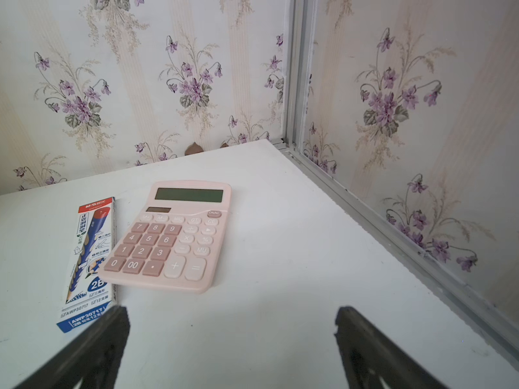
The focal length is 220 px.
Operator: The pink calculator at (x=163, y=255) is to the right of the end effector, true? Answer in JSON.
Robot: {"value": false}
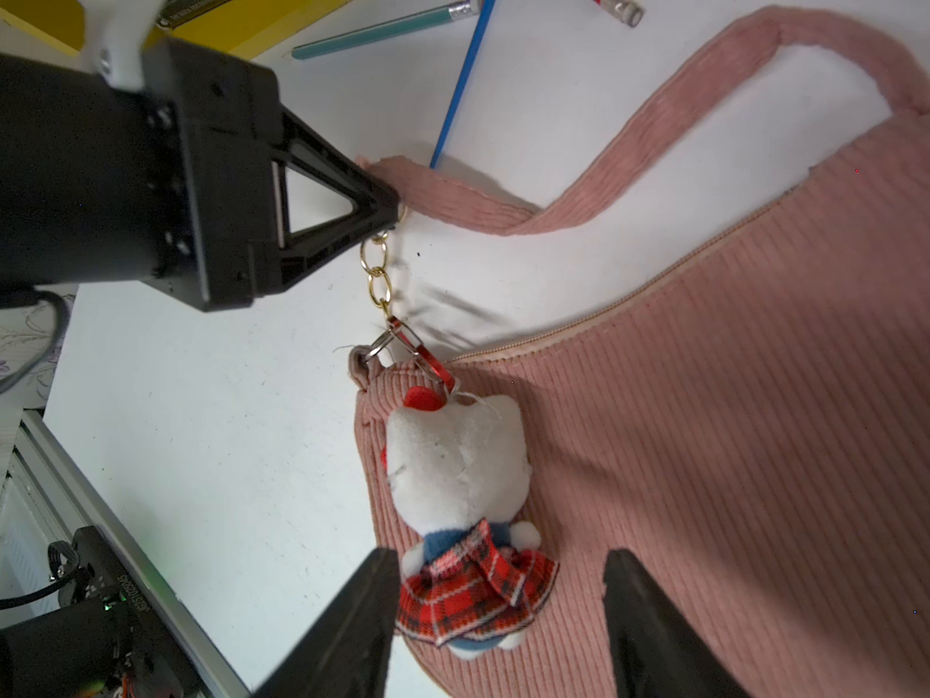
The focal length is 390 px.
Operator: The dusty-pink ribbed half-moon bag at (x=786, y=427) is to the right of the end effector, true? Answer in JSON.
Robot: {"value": true}
